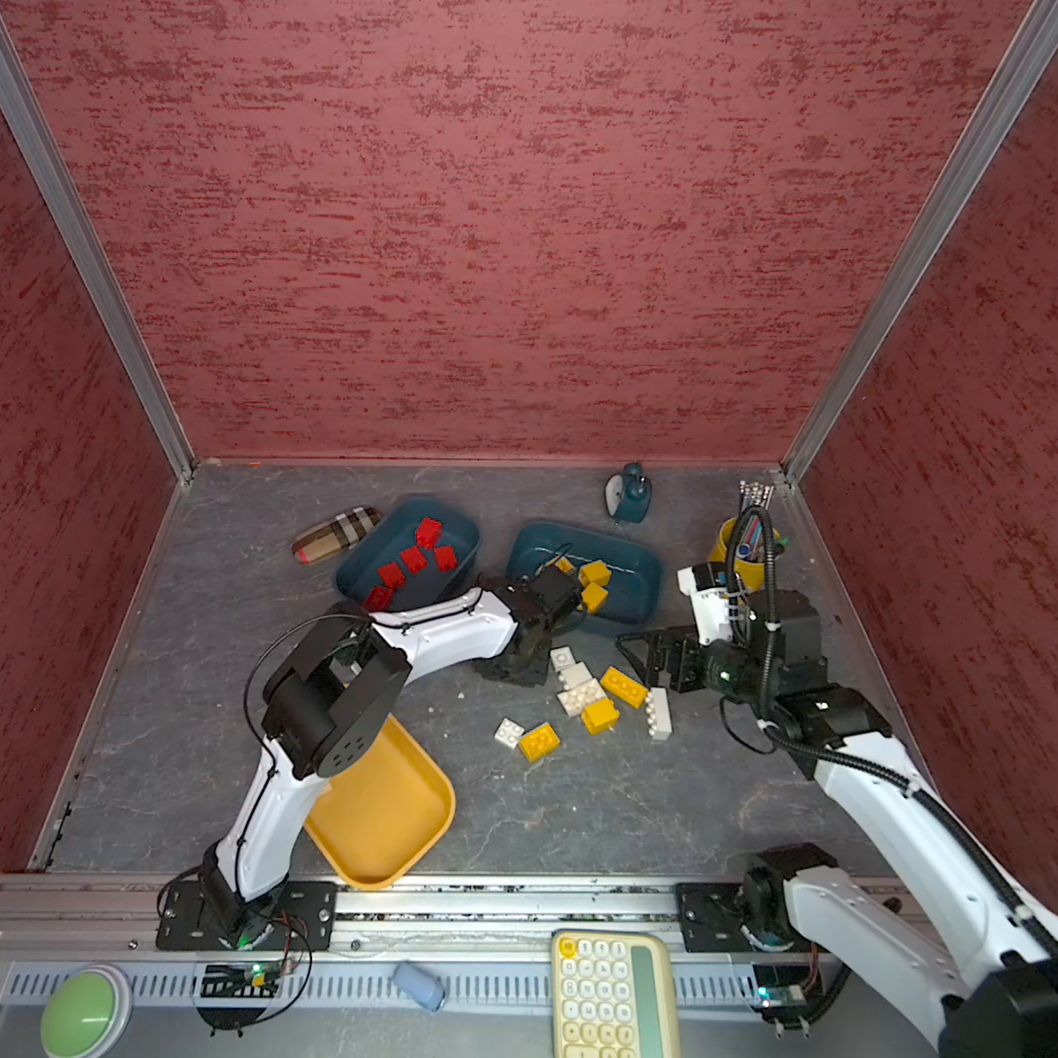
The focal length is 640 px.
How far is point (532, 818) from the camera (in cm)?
83.0
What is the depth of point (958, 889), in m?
0.446
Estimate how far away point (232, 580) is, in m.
1.073
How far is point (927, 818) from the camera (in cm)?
48.5
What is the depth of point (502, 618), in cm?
67.2
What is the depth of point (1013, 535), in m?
0.788
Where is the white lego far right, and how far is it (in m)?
(657, 707), 0.905 m
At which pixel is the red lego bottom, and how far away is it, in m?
(428, 532), 1.110 m
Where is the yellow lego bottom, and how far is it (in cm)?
(537, 743), 88.8 cm
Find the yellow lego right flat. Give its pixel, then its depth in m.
(637, 694), 0.941 m
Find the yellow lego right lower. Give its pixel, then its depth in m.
(602, 716), 0.901 m
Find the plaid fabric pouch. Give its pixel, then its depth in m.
(312, 544), 1.091 m
